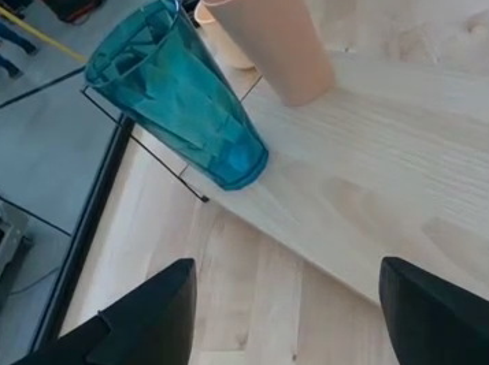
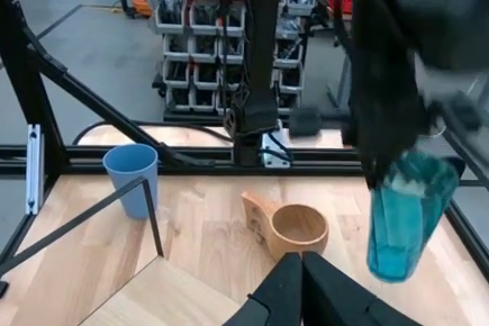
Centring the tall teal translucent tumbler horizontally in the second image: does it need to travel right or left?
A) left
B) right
A
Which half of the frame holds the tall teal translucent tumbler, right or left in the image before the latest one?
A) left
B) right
A
